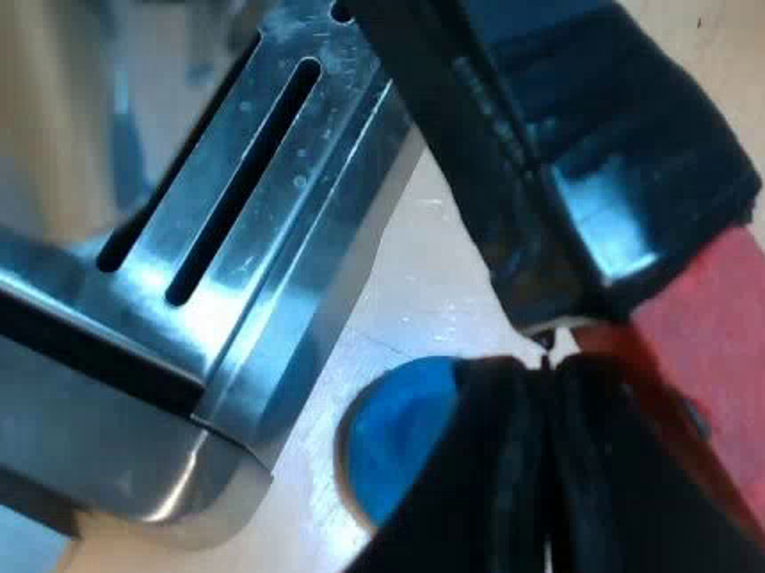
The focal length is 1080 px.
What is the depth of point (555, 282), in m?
0.112
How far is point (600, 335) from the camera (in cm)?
11.5
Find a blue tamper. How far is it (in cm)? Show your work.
Location: (395, 429)
Edge pixels: (346, 494), (439, 357)
Apparent size = √((439 - 346)² + (494 - 357)²) = 166 px
Physical size ≈ 4.3 cm
Distance from the camera = focal length · physical size / apparent size = 1080 · 4.3 / 166 = 28.0 cm
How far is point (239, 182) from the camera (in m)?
0.240
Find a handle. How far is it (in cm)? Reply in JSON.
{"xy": [516, 82], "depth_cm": 11.0}
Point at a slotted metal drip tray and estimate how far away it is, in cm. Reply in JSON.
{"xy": [267, 189], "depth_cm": 24.2}
